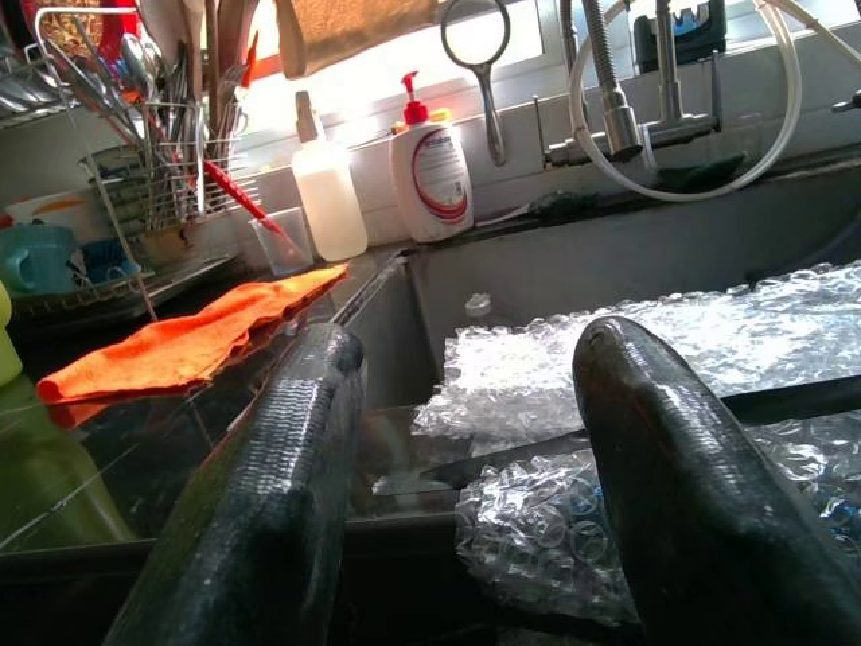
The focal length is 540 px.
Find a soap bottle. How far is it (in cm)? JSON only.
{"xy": [320, 162], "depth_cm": 65.6}
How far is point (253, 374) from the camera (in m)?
0.357
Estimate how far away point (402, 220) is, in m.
0.705
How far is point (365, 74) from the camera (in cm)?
72.6
